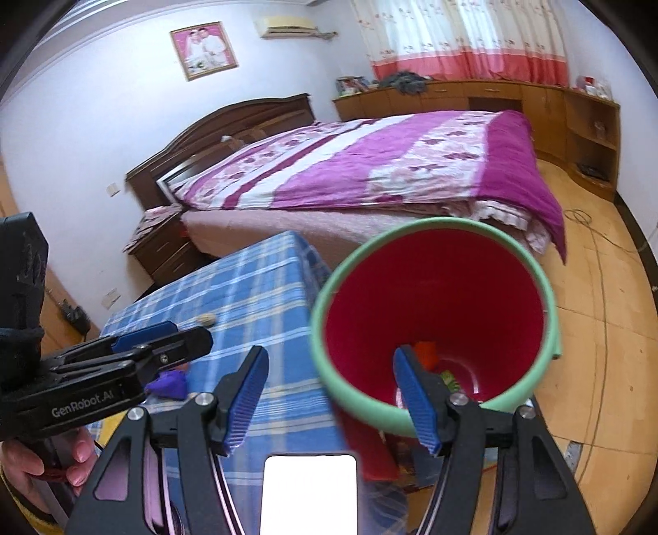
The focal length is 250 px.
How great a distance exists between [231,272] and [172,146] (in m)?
1.849

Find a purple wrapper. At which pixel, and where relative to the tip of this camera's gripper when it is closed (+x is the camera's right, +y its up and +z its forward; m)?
(168, 384), offset (-0.193, -0.081, 0.110)

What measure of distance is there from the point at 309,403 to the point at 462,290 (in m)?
0.248

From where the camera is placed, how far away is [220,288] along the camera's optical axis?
15.58 inches

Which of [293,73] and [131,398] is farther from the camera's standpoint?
[293,73]

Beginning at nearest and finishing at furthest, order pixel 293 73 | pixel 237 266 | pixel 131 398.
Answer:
pixel 131 398 < pixel 237 266 < pixel 293 73

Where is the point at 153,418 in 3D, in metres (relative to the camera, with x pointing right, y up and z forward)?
(-0.062, -0.046, 0.063)

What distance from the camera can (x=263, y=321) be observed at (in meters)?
0.304

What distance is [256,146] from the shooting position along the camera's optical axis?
6.082 feet

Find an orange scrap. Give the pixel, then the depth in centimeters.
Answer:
(425, 351), 39.8 centimeters

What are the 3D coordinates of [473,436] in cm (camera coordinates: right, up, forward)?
(4.2, -4.4, 5.5)

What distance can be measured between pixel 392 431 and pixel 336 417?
0.199ft

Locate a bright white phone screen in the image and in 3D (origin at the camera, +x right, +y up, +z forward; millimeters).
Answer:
[309, 494], at (-15, -150, 135)

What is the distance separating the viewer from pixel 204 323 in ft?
1.070

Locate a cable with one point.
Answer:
[600, 265]

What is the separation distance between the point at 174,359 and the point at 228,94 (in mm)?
2551

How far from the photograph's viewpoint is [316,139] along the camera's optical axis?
1.705 metres

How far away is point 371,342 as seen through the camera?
348mm

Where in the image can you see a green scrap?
(450, 378)

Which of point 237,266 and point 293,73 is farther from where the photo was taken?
point 293,73

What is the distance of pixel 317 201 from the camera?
0.737m

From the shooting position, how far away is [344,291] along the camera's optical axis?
29.3 cm
